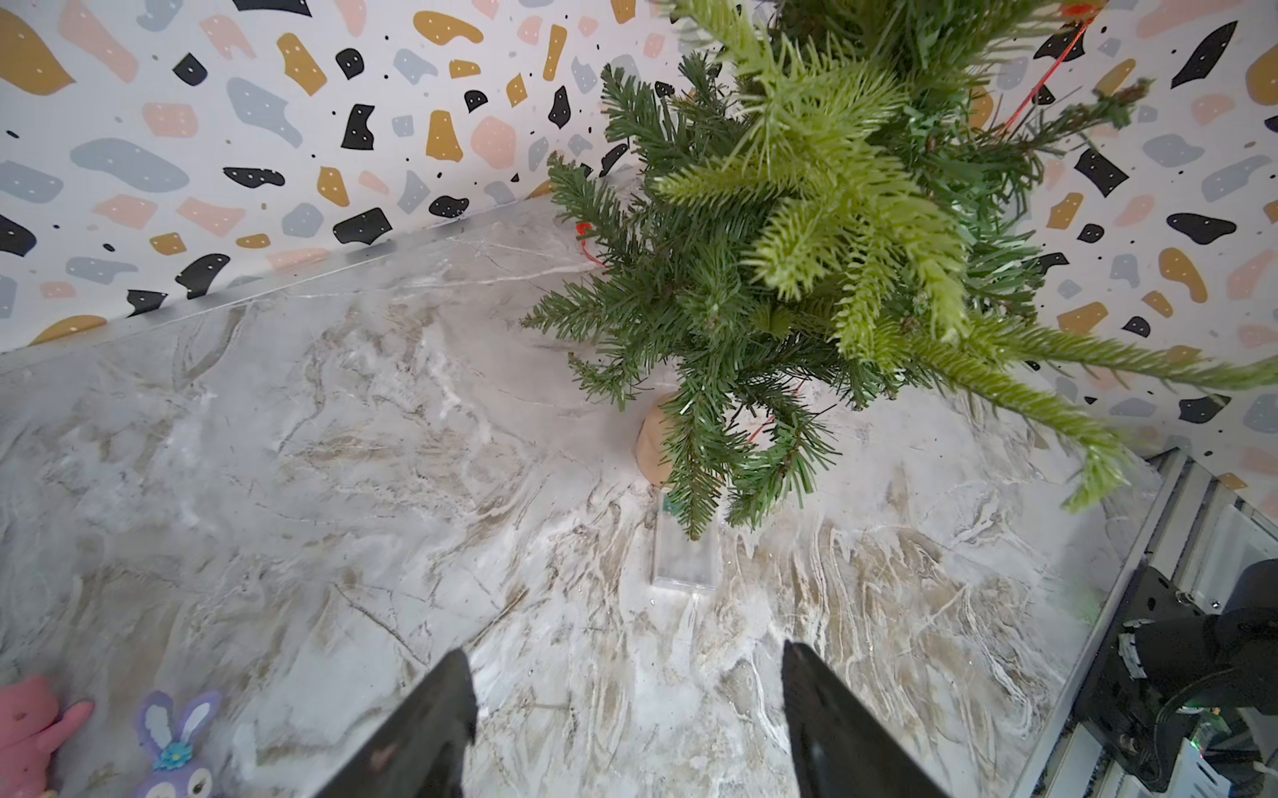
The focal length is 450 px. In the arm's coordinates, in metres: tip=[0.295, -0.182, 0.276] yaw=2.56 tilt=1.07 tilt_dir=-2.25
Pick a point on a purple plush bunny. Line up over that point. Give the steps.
Purple plush bunny: pixel (180, 763)
Going straight down, the gripper lands at: (564, 718)
Error right in the picture ≈ -0.215 m
Error up in the picture ≈ -0.022 m
Picture right, in the arm's axes = (cos(yaw), sin(yaw)) = (cos(2.56), sin(2.56)) = (-0.836, 0.549)
Picture up, in the arm's axes = (-sin(yaw), cos(yaw)) = (-0.549, -0.836)
Move = error right · picture right + error up · picture up = -0.215 · (-0.836, 0.549) + (-0.022) · (-0.549, -0.836) = (0.192, -0.100) m
Target = tip + move = (0.295, -0.182) + (0.192, -0.100) = (0.487, -0.282) m
Distance to move = √(0.192² + (-0.100)²) = 0.216 m
Lined up already (within 0.02 m)? 0.216 ≥ 0.02, so no
